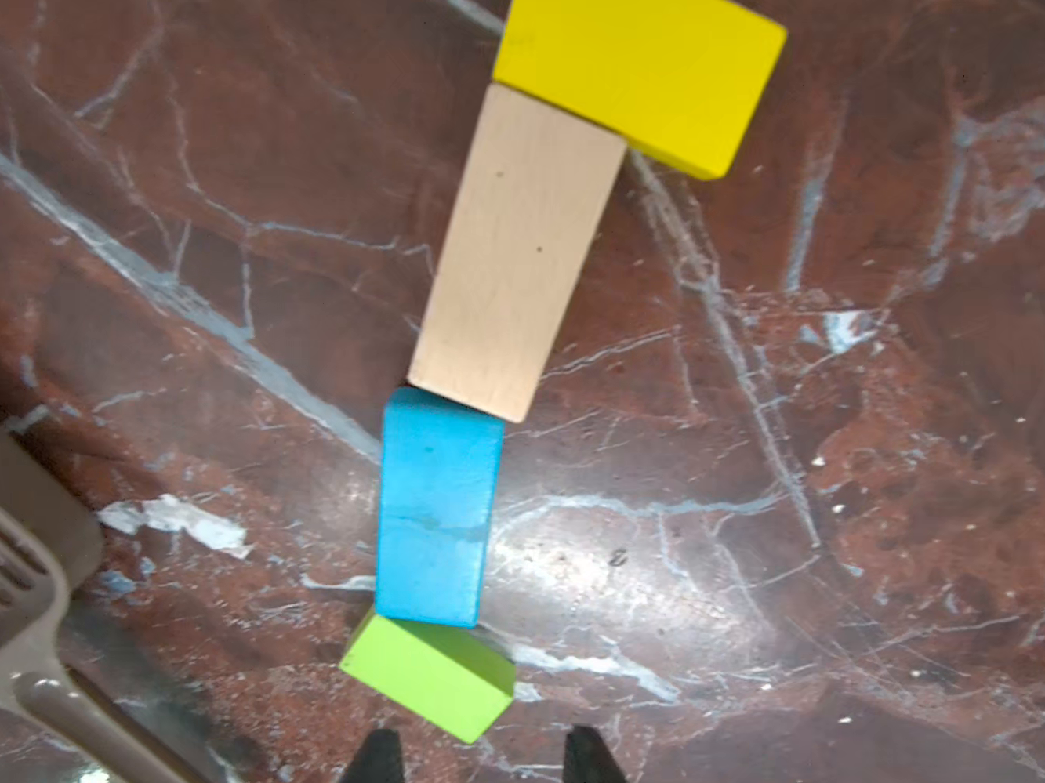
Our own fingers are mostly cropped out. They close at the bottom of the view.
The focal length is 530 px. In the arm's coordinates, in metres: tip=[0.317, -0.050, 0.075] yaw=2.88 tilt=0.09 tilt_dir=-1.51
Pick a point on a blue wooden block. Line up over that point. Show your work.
Blue wooden block: pixel (437, 507)
Where the gripper would land: (489, 578)
Offset right in the image ≈ -0.013 m
Offset up in the image ≈ 0.020 m
Image right, in the arm's axes = (cos(yaw), sin(yaw)) = (cos(2.88), sin(2.88)) = (-0.966, 0.259)
Image up, in the arm's axes = (-sin(yaw), cos(yaw)) = (-0.259, -0.966)
Move = offset right × image right + offset up × image up = -0.013 × (-0.966, 0.259) + 0.020 × (-0.259, -0.966) = (0.007, -0.023) m
Target = tip + move = (0.317, -0.050) + (0.007, -0.023) = (0.324, -0.073) m
Length of the move = √(0.007² + (-0.023)²) = 0.024 m
Lined up before moving (within 0.02 m)? 0.024 ≥ 0.02, so no
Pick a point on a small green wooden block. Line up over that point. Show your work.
Small green wooden block: pixel (426, 676)
Where the gripper would land: (489, 578)
Offset right in the image ≈ -0.019 m
Offset up in the image ≈ -0.035 m
Image right, in the arm's axes = (cos(yaw), sin(yaw)) = (cos(2.88), sin(2.88)) = (-0.966, 0.259)
Image up, in the arm's axes = (-sin(yaw), cos(yaw)) = (-0.259, -0.966)
Move = offset right × image right + offset up × image up = -0.019 × (-0.966, 0.259) + (-0.035) × (-0.259, -0.966) = (0.027, 0.029) m
Target = tip + move = (0.317, -0.050) + (0.027, 0.029) = (0.344, -0.021) m
Length of the move = √(0.027² + 0.029²) = 0.040 m
Lined up before moving (within 0.02 m)? 0.040 ≥ 0.02, so no
